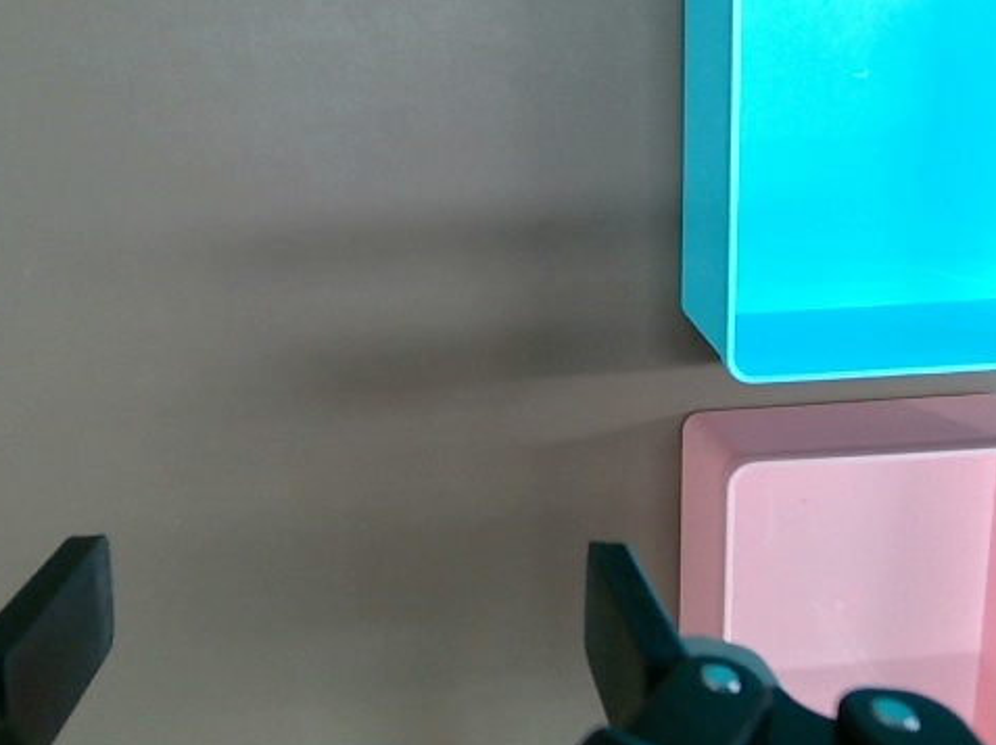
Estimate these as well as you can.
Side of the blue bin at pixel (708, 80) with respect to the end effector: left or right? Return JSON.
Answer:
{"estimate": "right"}
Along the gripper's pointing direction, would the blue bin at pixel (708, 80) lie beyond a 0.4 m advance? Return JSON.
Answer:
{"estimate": false}
